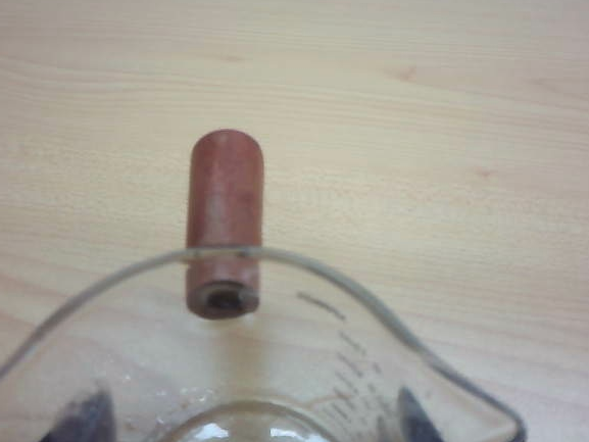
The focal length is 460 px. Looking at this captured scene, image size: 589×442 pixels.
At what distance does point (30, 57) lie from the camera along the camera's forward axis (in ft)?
0.804

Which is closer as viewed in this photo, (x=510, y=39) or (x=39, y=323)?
(x=39, y=323)

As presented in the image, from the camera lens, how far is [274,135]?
0.655 ft

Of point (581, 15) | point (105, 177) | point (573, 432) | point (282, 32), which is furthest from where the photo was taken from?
point (581, 15)

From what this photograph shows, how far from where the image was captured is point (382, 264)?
0.149 metres

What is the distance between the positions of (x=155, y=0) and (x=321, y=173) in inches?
8.23

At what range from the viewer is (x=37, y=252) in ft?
0.487

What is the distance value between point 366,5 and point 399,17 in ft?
0.090

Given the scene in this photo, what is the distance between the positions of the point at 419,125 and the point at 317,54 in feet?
0.268

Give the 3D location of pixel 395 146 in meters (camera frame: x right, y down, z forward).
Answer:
(0.043, -0.032, 0.196)

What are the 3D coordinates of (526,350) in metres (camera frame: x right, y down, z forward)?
(0.063, 0.035, 0.128)

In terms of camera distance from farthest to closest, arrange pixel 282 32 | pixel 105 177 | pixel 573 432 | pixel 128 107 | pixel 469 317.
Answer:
1. pixel 282 32
2. pixel 128 107
3. pixel 105 177
4. pixel 469 317
5. pixel 573 432

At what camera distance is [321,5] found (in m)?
0.312

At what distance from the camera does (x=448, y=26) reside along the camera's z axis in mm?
292

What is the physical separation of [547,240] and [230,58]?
17.9cm

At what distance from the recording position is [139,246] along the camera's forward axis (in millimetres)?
151

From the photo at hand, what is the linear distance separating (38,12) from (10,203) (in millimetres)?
187

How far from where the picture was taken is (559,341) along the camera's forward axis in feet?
0.429

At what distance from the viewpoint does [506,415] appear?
0.115 meters

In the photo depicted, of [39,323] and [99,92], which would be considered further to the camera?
[99,92]

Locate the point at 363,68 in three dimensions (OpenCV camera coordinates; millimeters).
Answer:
(37, -81, 247)

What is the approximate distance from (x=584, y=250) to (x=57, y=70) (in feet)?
0.809

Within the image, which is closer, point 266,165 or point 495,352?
point 495,352
